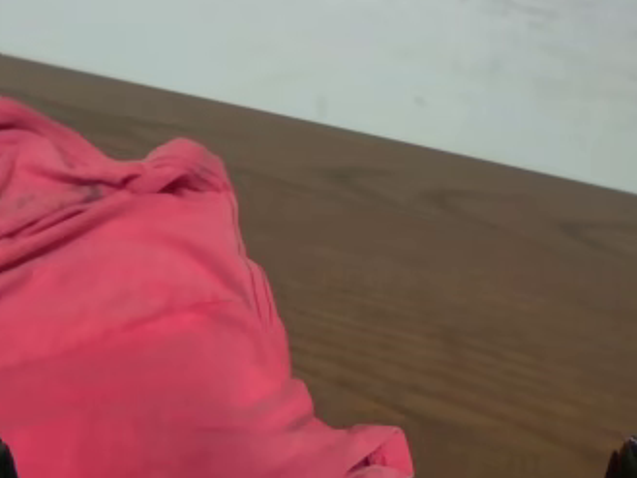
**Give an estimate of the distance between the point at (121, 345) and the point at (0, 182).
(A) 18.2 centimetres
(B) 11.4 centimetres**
(A)

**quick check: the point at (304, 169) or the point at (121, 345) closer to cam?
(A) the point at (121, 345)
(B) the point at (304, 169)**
(A)

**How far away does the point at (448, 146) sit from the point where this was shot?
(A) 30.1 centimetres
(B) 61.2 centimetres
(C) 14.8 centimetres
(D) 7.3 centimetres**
(B)

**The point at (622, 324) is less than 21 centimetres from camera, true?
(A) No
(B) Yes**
(A)

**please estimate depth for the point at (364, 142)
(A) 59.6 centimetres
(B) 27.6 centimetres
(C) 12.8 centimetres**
(A)

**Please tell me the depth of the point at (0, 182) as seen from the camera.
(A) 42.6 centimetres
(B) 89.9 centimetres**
(A)

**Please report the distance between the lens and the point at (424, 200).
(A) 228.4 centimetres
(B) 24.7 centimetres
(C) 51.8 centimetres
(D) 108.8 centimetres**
(C)

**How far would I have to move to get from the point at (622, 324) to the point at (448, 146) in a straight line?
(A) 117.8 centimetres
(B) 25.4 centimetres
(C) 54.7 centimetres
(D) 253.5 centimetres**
(B)

